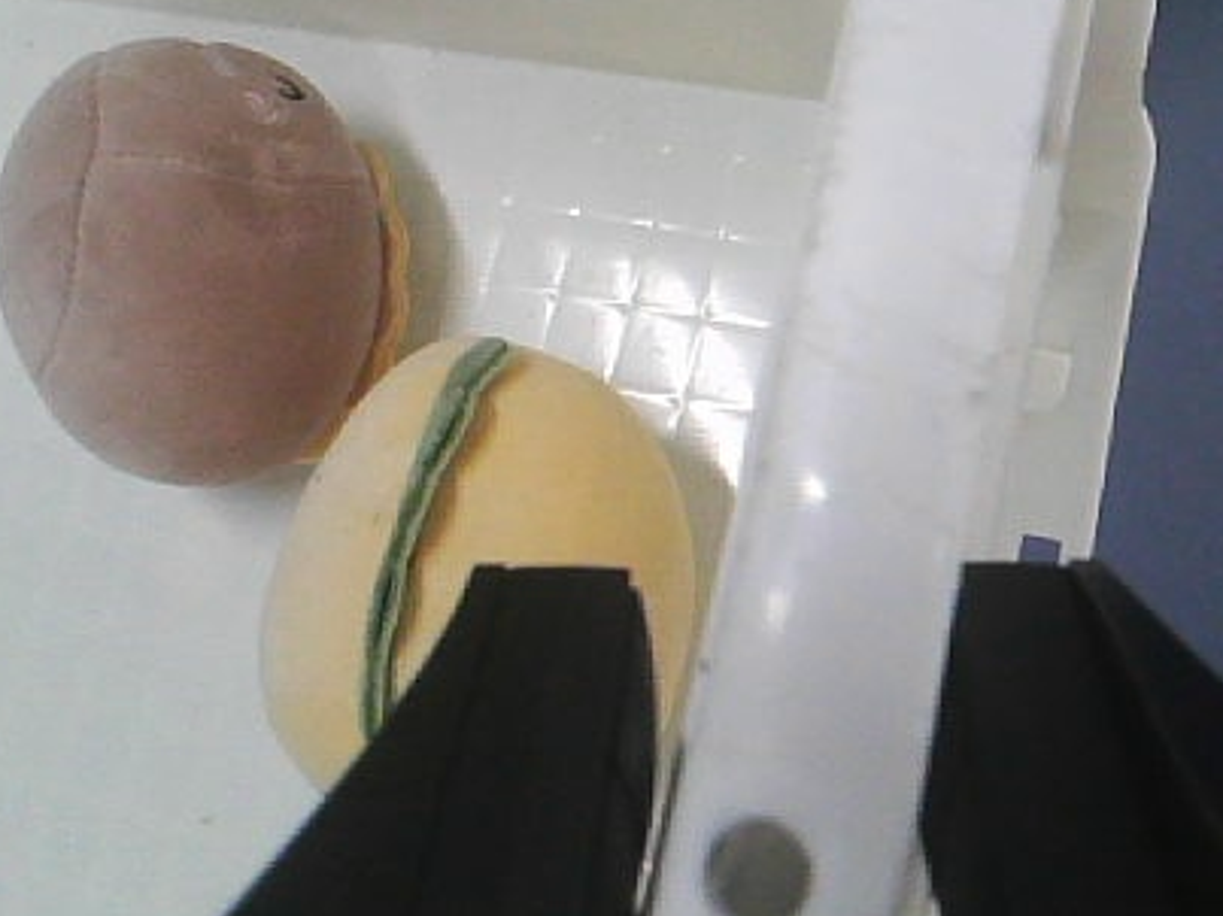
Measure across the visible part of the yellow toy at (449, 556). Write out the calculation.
Real size ≈ 7.8 cm
Edges: (275, 575), (691, 531)
Size in pixels = √((691 - 275)² + (575 - 531)²) = 418 px
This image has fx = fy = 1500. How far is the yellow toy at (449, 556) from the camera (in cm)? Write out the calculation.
Distance from the camera = focal length × real size / size in pixels = 1500 × 7.8 / 418 = 28.0 cm
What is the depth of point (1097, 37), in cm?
21.1
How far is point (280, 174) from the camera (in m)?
0.31
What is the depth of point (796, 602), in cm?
9.5
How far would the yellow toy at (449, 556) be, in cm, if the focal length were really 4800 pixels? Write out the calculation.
Distance from the camera = focal length × real size / size in pixels = 4800 × 7.8 / 418 = 89.6 cm
